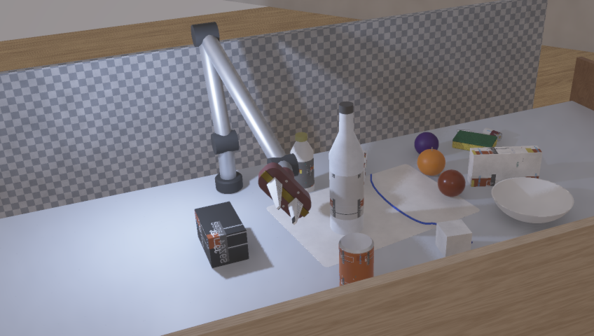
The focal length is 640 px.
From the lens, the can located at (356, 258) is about 1.17 m away.
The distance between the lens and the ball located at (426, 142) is 1.71 m.
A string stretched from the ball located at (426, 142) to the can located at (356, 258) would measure 0.64 m.
